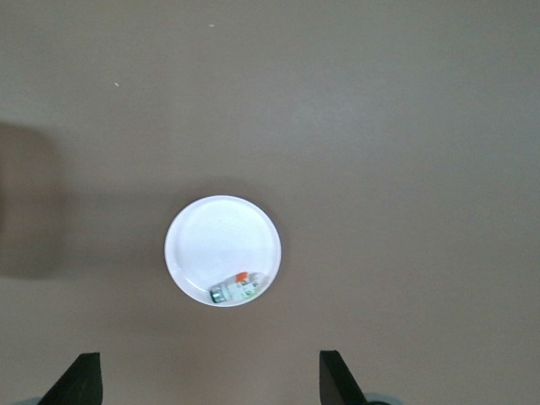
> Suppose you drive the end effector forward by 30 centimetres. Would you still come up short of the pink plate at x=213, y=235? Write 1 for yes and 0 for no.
1
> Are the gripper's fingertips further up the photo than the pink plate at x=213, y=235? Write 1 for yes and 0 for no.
0
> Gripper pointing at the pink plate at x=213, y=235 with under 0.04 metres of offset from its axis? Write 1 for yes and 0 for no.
1
